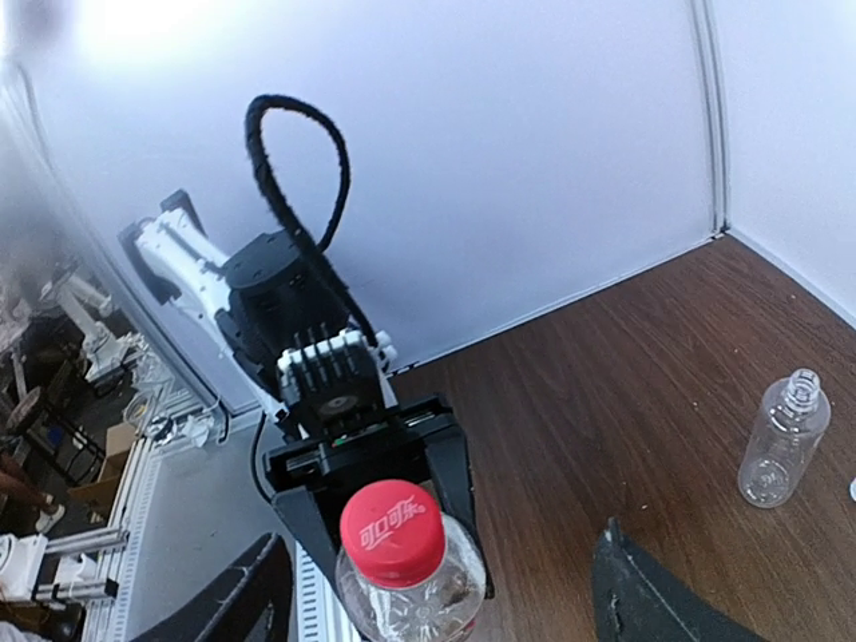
If the image were rotated by four quarter turns, would the bottle at pixel [792, 421] sit on the left or right? Format: JSON
=> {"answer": "right"}
In 'the red cap at pixel [391, 527] is ___ the camera than the bottle at pixel [792, 421]', which phrase, farther from or closer to, would make the sentence right? Format: JSON
=> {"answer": "closer to"}
Numbering the items starting from the image's left edge, which gets number 1, the red cap at pixel [391, 527] or the bottle at pixel [792, 421]? Format: JSON
=> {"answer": "the red cap"}
If the camera focused exactly on the bottle at pixel [792, 421], would the red cap at pixel [391, 527] be blurred because it lies behind the focus or in front of the focus? Format: JSON
=> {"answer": "in front of the focus"}
